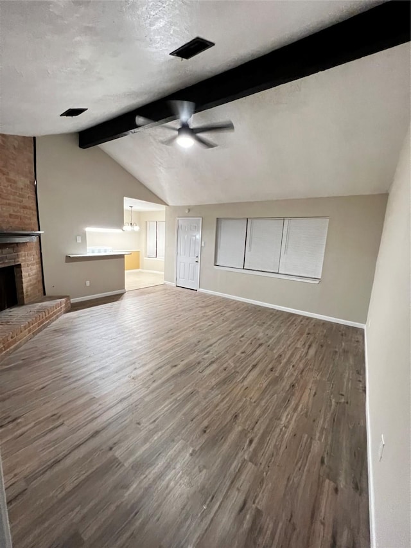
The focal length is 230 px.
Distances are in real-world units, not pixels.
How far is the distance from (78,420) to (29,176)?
4063 millimetres

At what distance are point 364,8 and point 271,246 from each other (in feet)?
12.3

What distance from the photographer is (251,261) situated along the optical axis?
5.49m

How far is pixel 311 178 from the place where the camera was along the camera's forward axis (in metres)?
3.92

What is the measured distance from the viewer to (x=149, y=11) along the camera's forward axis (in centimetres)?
149

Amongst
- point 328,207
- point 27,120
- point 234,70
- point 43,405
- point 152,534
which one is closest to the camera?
point 152,534

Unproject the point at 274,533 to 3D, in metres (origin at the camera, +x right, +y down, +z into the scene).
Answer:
(0.37, 1.39, 1.21)

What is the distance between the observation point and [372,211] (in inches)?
153

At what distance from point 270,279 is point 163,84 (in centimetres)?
397

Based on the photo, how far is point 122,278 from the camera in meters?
5.93

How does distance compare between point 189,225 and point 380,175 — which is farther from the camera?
point 189,225

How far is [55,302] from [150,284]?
314cm

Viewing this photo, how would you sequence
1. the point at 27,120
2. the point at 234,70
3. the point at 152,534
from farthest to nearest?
the point at 27,120, the point at 234,70, the point at 152,534

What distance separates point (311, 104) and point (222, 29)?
1.41 meters

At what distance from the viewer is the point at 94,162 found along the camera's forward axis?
4.86m

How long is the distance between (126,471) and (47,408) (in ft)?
3.29

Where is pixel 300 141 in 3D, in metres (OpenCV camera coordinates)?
(1.35, -1.88, 3.21)

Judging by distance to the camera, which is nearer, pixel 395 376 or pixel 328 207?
pixel 395 376

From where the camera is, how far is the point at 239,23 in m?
1.68

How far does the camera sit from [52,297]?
14.5 feet

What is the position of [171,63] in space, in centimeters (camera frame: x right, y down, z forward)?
(-32, -202, 217)

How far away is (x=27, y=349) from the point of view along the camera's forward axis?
293 cm
